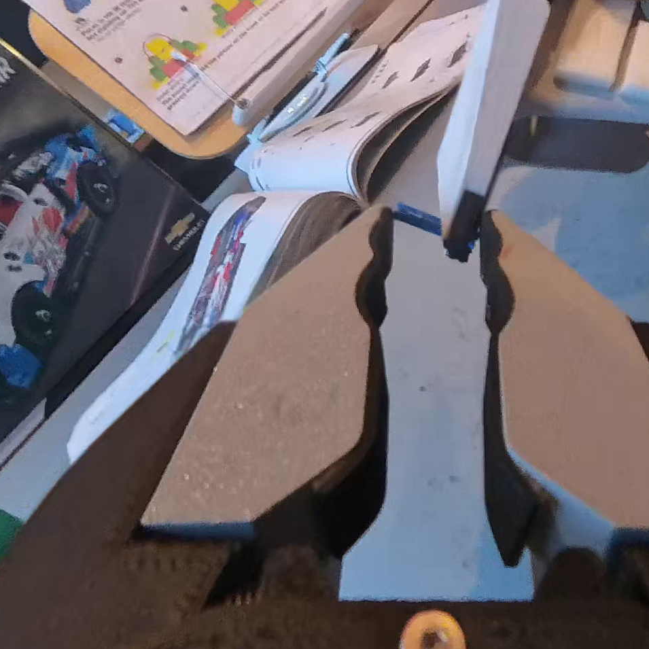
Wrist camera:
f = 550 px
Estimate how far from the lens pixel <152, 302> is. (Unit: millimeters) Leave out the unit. 660
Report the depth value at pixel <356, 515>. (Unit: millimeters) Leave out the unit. 77
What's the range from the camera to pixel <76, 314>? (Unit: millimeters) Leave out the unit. 668
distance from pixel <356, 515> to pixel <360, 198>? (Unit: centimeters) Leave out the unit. 32.4
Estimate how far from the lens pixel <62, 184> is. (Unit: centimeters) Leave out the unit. 61.6
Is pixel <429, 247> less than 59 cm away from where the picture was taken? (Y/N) Y
